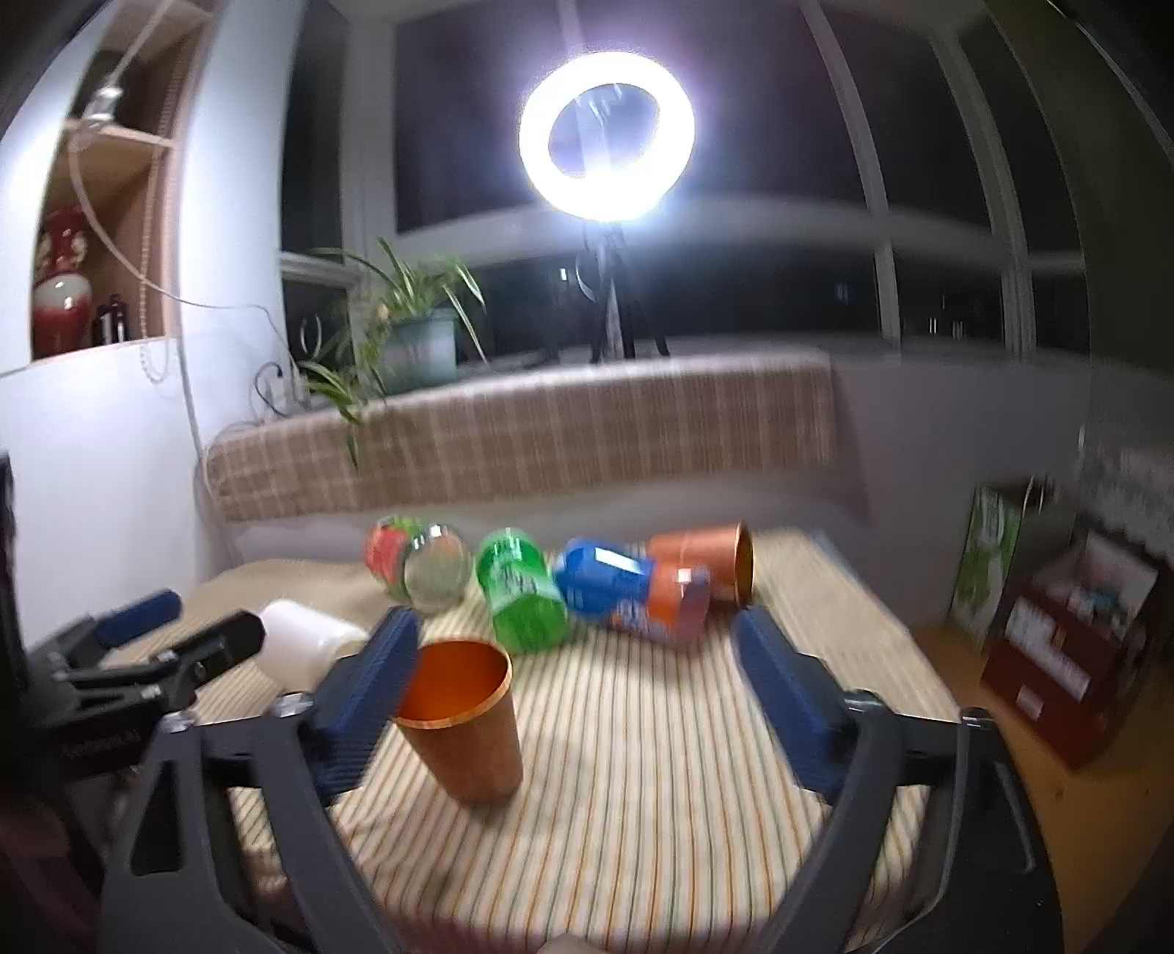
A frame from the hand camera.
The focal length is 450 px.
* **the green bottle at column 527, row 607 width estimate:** 5.5 cm
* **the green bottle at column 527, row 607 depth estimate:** 33.4 cm
